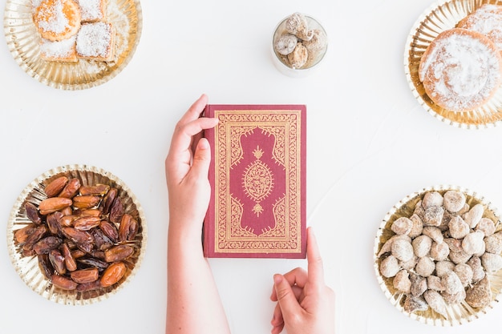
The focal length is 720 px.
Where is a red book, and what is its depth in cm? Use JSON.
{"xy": [257, 182], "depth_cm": 93.4}
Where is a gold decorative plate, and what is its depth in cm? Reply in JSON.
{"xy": [31, 263], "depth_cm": 94.8}
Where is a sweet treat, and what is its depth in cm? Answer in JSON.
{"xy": [95, 42], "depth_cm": 92.1}
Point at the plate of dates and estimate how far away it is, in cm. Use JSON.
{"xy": [76, 234], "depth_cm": 91.9}
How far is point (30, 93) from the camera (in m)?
0.969
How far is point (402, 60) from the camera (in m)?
0.956
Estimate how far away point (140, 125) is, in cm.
96.7
